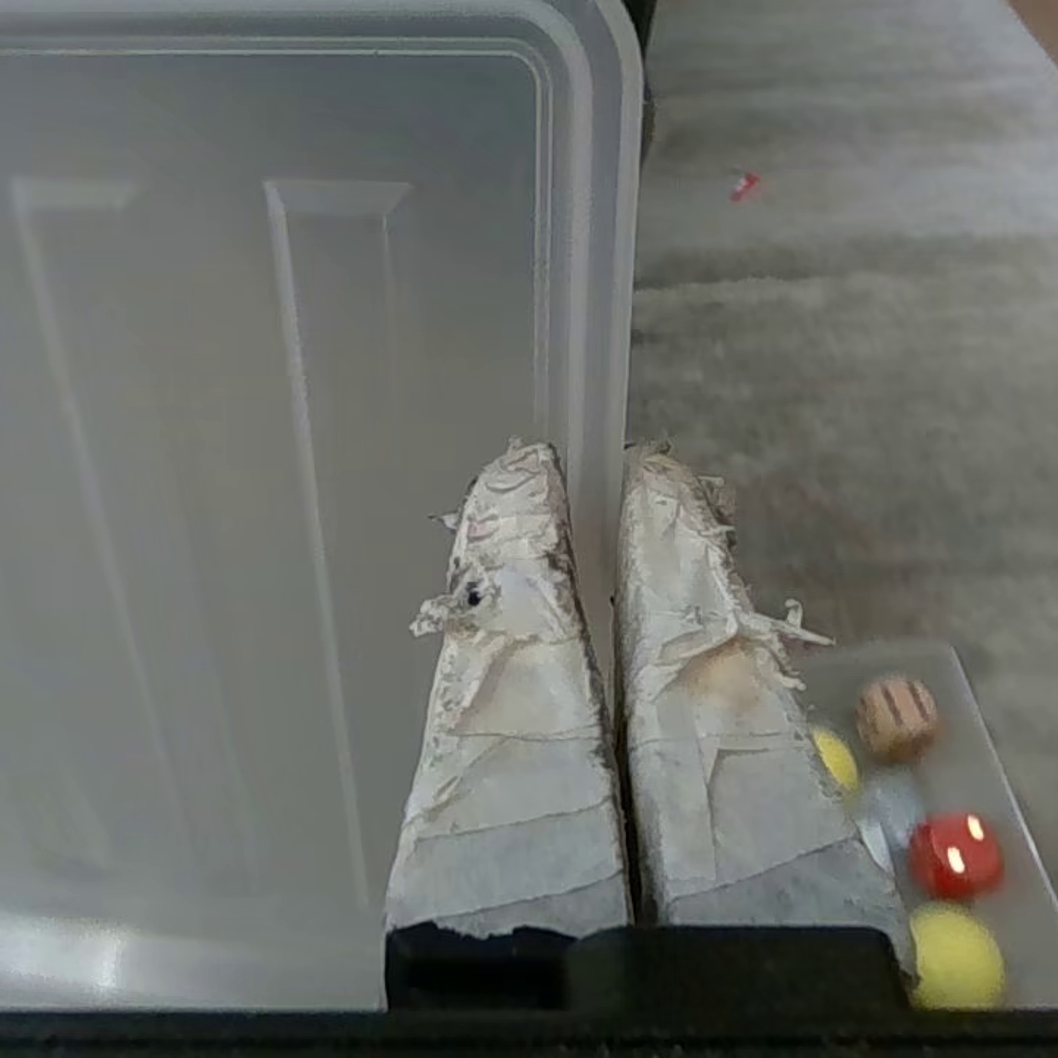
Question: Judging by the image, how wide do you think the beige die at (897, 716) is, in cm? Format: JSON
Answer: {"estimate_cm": 5.9}

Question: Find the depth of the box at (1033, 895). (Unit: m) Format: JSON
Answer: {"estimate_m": 0.630}

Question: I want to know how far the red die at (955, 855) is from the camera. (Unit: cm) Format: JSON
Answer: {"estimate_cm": 65.5}

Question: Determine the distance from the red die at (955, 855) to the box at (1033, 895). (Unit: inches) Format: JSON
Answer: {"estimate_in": 2.0}

